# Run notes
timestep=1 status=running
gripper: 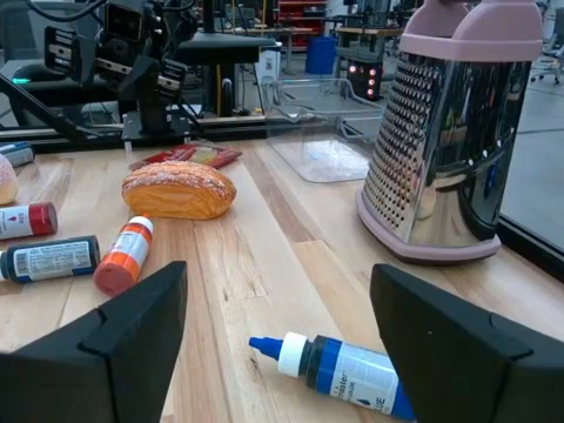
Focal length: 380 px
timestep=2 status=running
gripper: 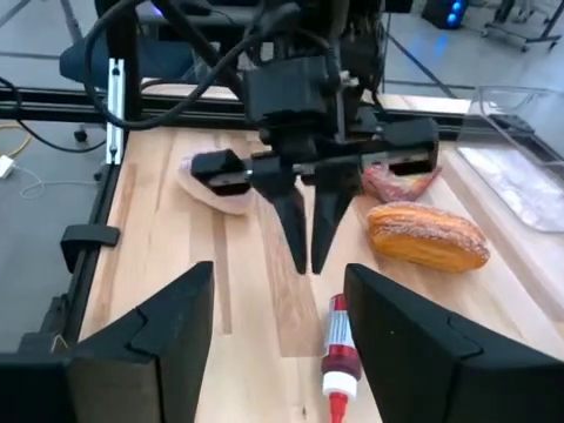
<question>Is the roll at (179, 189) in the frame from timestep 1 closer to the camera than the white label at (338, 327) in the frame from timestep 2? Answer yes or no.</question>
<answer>no</answer>
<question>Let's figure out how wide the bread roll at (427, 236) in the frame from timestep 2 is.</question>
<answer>6.8 centimeters</answer>
